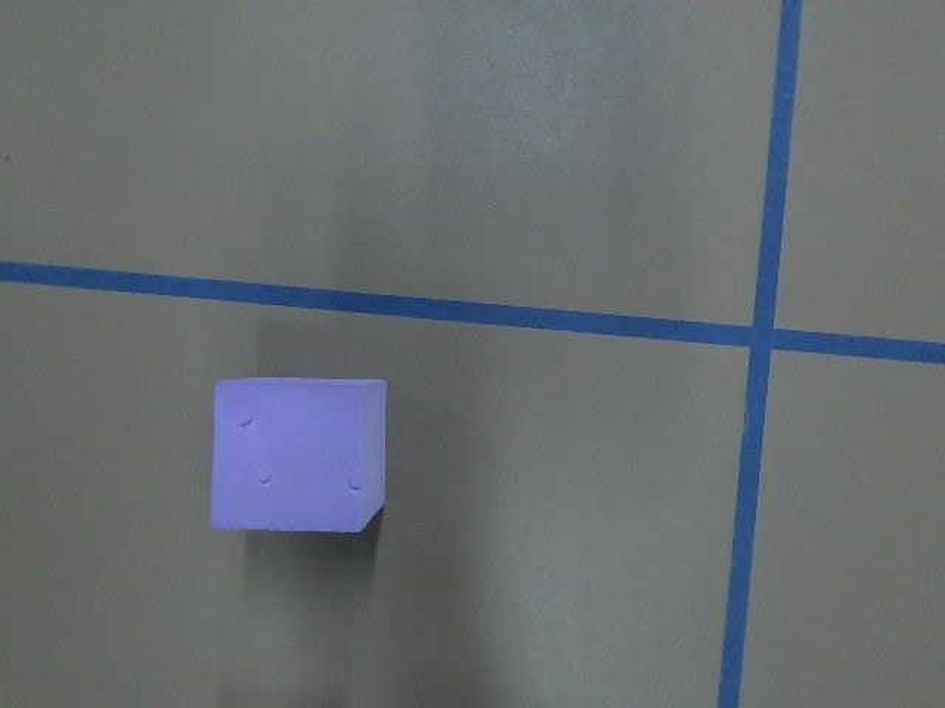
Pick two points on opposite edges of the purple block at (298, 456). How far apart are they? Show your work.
Actual span ≈ 6.1 cm
Endpoints: (298, 529), (300, 379)
Span in pixels = √((300 − 298)² + (529 − 379)²) = 150 px
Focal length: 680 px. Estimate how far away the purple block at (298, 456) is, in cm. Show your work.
Distance from the camera = focal length × actual span / span in pixels = 680 × 6.1 / 150 = 27.7 cm
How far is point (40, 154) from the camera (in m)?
0.345
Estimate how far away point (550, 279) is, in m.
0.337
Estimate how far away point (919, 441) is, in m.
0.331
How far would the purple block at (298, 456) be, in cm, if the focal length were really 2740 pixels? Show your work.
Distance from the camera = focal length × actual span / span in pixels = 2740 × 6.1 / 150 = 111.4 cm
